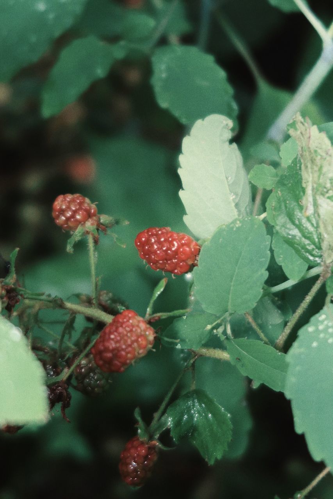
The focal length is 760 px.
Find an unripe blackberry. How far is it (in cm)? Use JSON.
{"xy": [167, 250], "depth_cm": 22.8}
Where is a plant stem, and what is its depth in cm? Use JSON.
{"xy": [303, 307], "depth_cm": 21.8}
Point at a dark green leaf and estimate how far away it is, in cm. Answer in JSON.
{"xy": [294, 215], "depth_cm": 21.8}
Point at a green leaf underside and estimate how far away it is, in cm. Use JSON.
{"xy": [212, 177], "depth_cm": 23.5}
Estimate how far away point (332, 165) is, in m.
0.211
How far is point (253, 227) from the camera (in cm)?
21.7
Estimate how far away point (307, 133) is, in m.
0.214
